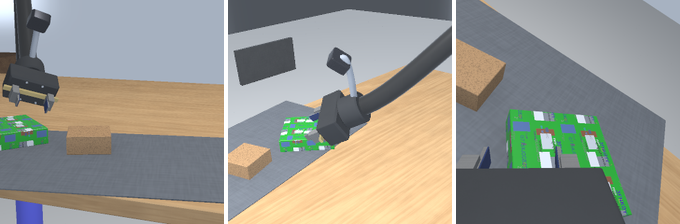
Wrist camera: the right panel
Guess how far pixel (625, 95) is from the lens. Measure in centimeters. 40.4 centimeters.
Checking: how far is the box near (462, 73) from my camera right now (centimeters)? 22.5 centimeters.
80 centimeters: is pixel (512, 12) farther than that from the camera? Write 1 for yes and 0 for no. 1
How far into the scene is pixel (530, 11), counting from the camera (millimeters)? 1925 millimeters.
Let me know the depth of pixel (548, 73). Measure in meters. 0.346 meters.
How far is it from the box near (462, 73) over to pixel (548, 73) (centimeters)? 15.5 centimeters.
